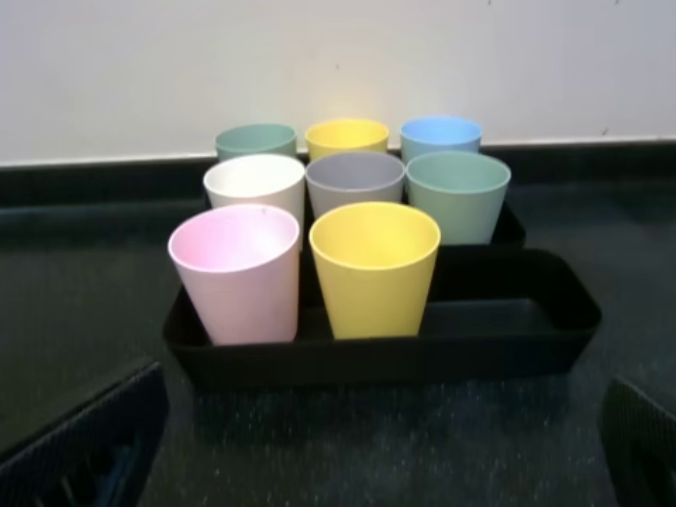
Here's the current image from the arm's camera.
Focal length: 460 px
the tray at column 517, row 302 camera range: 34.3 cm
nearest to cam (the spot at column 217, row 264|the spot at column 535, row 44): The spot at column 217, row 264
farther item, the spot at column 602, row 395 vs the spot at column 47, row 149: The spot at column 47, row 149
lens-to-spot at column 88, row 55 distance: 46.9 cm
true distance the tray at column 517, row 302 to the spot at column 535, row 44: 28.3 cm
camera-to-spot at column 271, row 88 distance: 48.6 cm
3D dist the spot at column 602, row 395 to the spot at column 217, row 264: 25.2 cm
